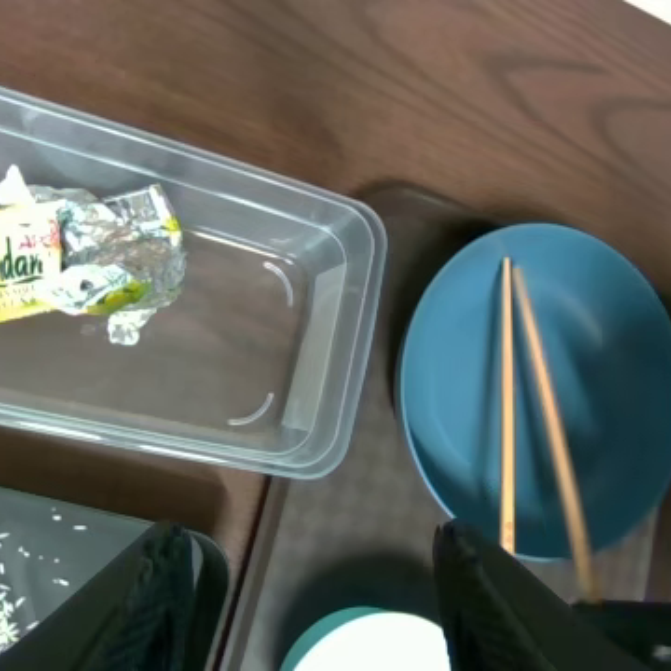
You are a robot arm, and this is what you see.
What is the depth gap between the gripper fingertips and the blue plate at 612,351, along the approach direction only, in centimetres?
approx. 29.6 centimetres

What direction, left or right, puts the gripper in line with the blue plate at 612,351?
right

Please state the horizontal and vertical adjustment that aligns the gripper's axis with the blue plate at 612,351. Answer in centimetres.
right 20.8 centimetres, down 11.8 centimetres

